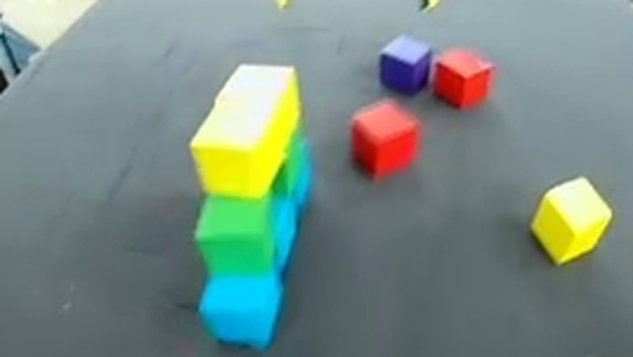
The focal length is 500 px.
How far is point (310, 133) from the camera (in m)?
0.343
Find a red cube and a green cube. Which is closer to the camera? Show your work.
Red cube: pixel (386, 135), depth ~ 28.9 cm
Green cube: pixel (235, 230), depth ~ 21.8 cm
Depths: 21.8 < 28.9
Closer: green cube
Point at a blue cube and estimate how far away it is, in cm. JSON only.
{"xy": [239, 303], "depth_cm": 22.9}
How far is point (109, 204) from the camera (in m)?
0.327
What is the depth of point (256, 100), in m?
0.229
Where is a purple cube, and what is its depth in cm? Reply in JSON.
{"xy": [407, 55], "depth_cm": 33.8}
